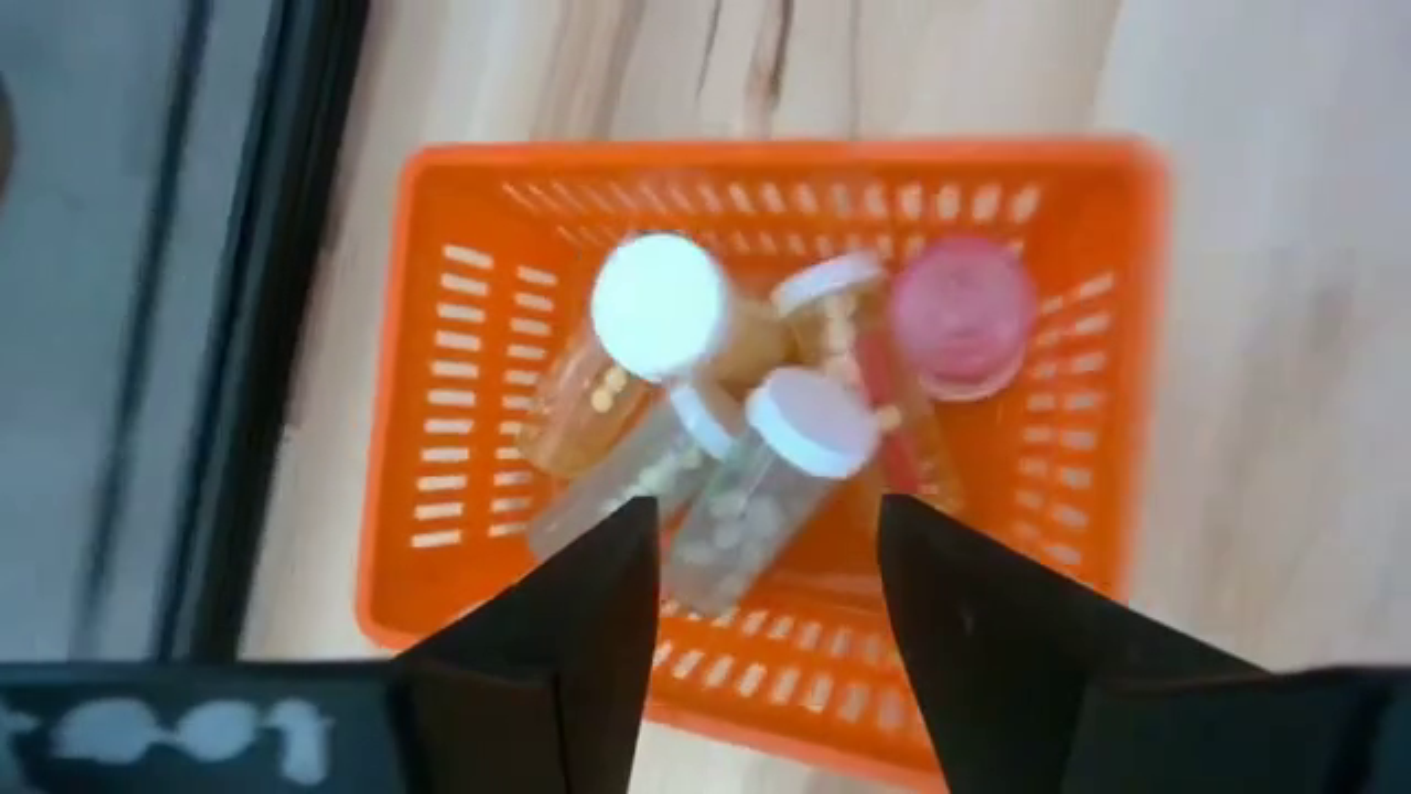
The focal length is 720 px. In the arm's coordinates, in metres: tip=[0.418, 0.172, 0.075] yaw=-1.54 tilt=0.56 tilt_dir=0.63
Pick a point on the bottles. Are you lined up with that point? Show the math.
Bottles: pixel (761, 451)
Spot straight below the gripper: (847, 511)
Error right in the picture ≈ -0.010 m
Error up in the picture ≈ 0.013 m
Picture right, in the arm's axes = (cos(yaw), sin(yaw)) = (cos(-1.54), sin(-1.54)) = (0.031, -1.000)
Picture up, in the arm's axes = (-sin(yaw), cos(yaw)) = (1.000, 0.031)
Move = error right × picture right + error up × picture up = -0.010 × (0.031, -1.000) + 0.013 × (1.000, 0.031) = (0.013, 0.010) m
Goal = tip + move = (0.418, 0.172) + (0.013, 0.010) = (0.431, 0.182) m
Length of the move = √(0.013² + 0.010²) = 0.016 m
Lined up (within 0.02 m)? 0.016 < 0.02, so yes
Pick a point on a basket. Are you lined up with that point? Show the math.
Basket: pixel (444, 331)
Spot straight below the gripper: (847, 511)
Error right in the picture ≈ -0.086 m
Error up in the picture ≈ 0.043 m
Picture right, in the arm's axes = (cos(yaw), sin(yaw)) = (cos(-1.54), sin(-1.54)) = (0.031, -1.000)
Picture up, in the arm's axes = (-sin(yaw), cos(yaw)) = (1.000, 0.031)
Move = error right × picture right + error up × picture up = -0.086 × (0.031, -1.000) + 0.043 × (1.000, 0.031) = (0.040, 0.087) m
Goal = tip + move = (0.418, 0.172) + (0.040, 0.087) = (0.458, 0.259) m
Length of the move = √(0.040² + 0.087²) = 0.096 m
Lined up (within 0.02 m)? 0.096 ≥ 0.02, so no
